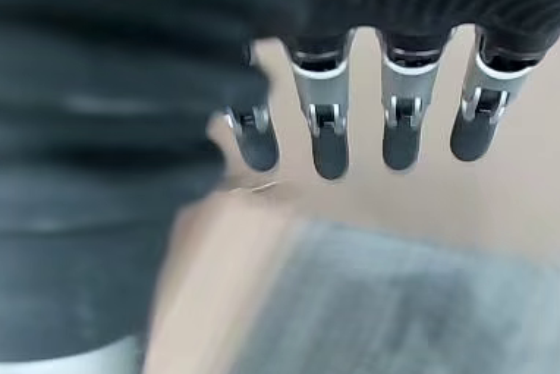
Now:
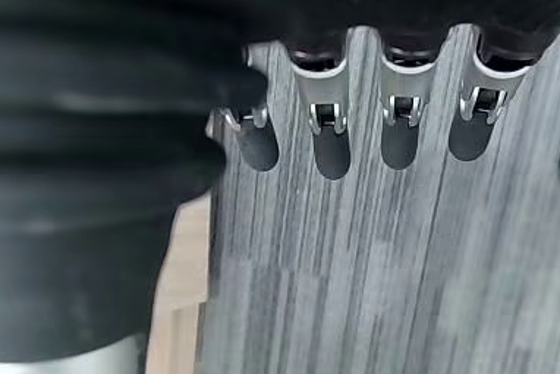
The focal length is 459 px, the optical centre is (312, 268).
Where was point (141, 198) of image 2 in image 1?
on the gripper
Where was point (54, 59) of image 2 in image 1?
on the gripper
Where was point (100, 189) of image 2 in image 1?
on the gripper
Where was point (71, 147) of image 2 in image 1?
on the gripper
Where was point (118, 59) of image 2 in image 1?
on the gripper
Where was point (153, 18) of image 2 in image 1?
on the gripper
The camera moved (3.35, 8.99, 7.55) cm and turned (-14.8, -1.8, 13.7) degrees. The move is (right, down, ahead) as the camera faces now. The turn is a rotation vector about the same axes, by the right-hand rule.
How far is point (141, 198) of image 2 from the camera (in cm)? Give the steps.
Match in image 1: it moves with the camera, so can't triangulate
Depth by eye: about 5.7 cm
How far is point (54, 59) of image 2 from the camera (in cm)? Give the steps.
Match in image 1: it moves with the camera, so can't triangulate
Depth by eye: about 4.5 cm
